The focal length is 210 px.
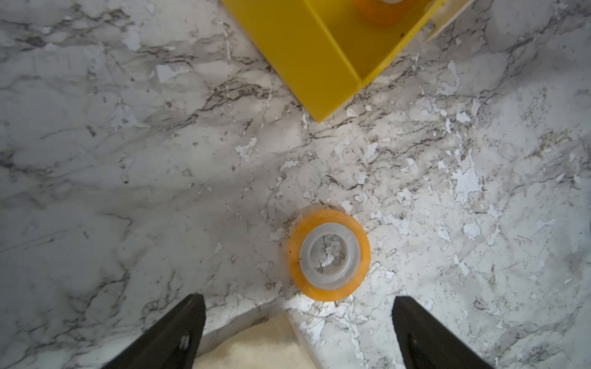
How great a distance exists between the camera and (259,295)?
5.21 inches

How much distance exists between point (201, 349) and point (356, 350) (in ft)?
0.34

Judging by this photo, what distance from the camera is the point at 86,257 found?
0.11 metres

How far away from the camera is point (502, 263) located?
17.0cm

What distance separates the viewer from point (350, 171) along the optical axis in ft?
0.47

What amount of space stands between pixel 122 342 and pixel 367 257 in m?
0.15

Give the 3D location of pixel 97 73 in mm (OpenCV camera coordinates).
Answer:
(-112, -60, 115)

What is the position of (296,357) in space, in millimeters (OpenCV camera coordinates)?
(-1, 95, 124)

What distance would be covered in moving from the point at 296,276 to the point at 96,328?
11.5cm

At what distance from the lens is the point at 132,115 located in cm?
11.8

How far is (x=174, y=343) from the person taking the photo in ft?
0.26

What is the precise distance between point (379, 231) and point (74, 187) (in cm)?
18.7

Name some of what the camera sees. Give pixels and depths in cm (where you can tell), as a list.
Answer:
- counter (128, 159): 11.8 cm
- orange tape ring (329, 252)

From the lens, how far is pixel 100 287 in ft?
0.38

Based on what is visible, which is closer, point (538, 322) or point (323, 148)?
point (323, 148)

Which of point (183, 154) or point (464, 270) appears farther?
point (464, 270)

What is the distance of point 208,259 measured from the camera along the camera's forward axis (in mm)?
127
